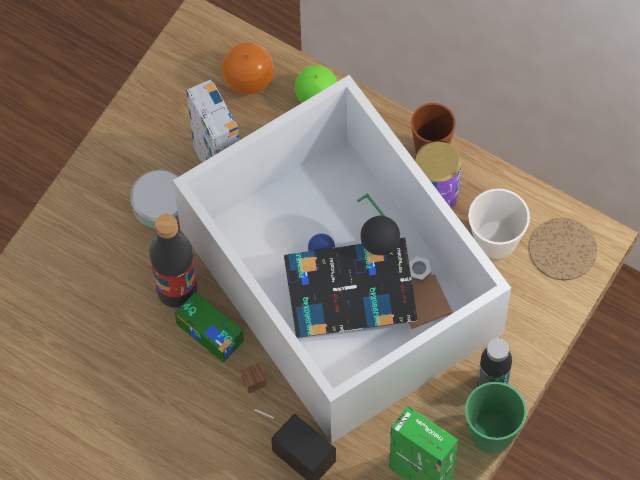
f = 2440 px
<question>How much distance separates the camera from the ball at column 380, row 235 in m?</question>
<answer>3.44 m</answer>
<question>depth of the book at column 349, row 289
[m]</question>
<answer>3.50 m</answer>
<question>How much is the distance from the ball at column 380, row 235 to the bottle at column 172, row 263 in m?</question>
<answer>0.29 m</answer>
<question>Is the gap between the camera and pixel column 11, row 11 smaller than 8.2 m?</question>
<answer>Yes</answer>
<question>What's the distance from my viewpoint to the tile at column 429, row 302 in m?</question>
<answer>3.54 m</answer>
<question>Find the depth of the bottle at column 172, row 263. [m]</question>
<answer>3.41 m</answer>
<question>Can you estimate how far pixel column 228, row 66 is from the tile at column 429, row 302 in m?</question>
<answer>0.47 m</answer>
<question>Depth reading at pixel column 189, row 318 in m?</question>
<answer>3.49 m</answer>
